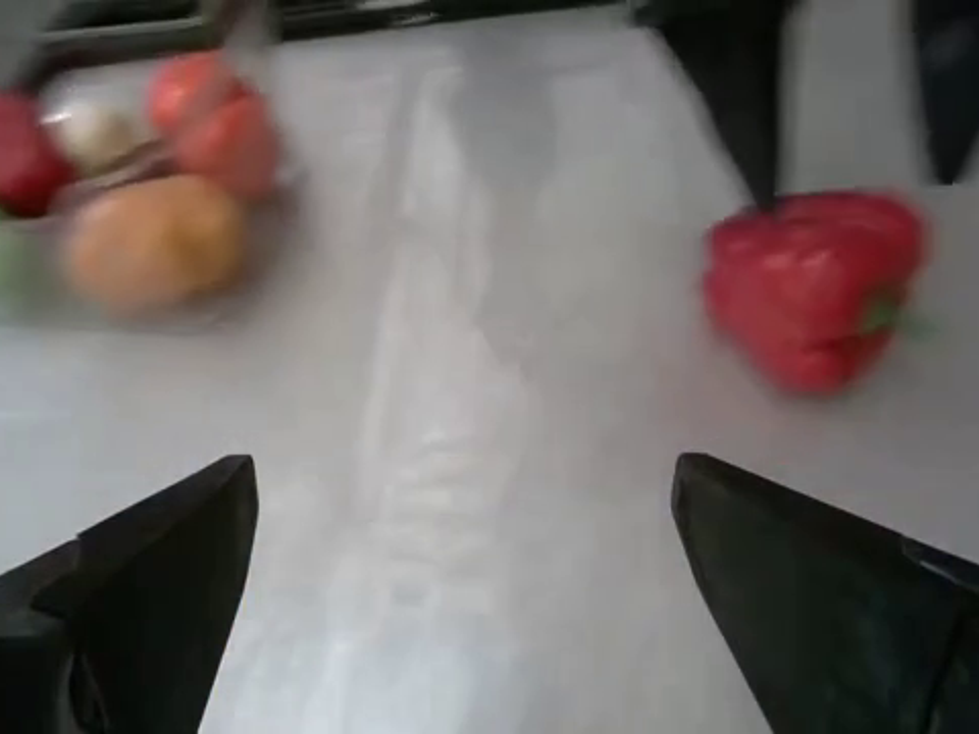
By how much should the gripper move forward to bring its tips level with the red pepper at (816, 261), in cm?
13.1 centimetres
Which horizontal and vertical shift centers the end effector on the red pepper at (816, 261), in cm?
13.2 centimetres right / 1.4 centimetres up
